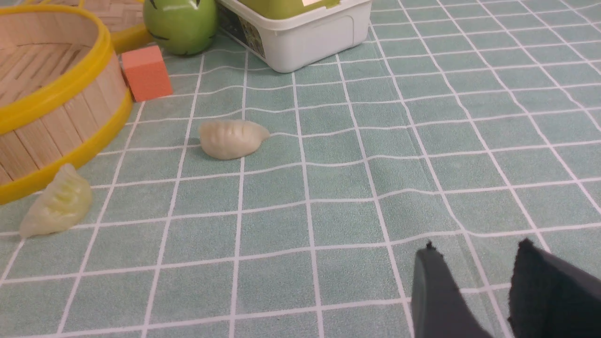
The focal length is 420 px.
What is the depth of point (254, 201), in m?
0.30
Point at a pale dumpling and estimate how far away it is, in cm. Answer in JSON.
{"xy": [232, 137], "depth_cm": 32.8}
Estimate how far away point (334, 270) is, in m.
0.26
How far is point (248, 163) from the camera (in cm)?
33.3
